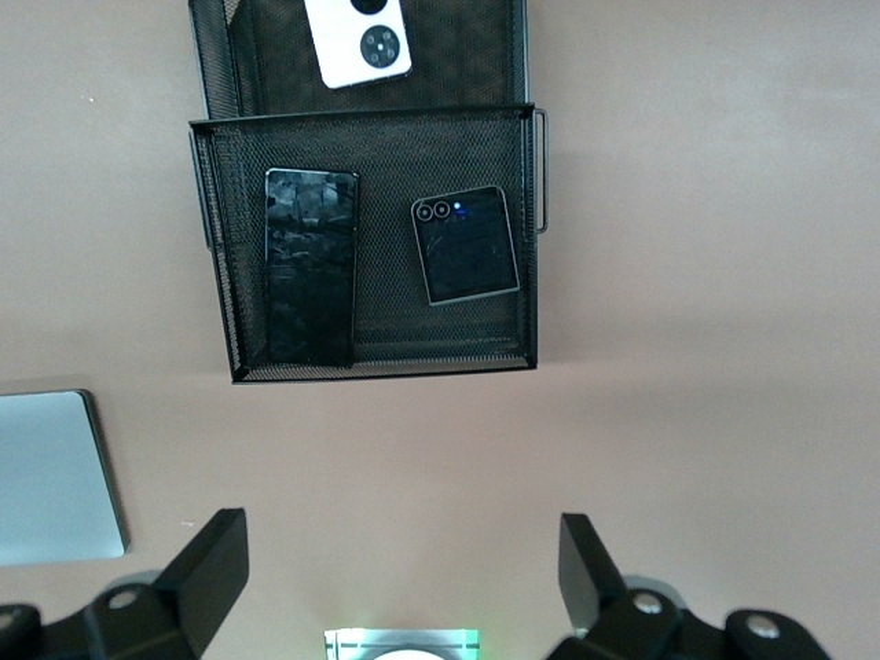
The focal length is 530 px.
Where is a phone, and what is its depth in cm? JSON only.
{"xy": [310, 205], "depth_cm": 40.3}
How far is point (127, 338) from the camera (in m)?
0.570
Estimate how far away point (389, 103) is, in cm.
51.2
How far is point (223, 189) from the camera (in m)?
0.412
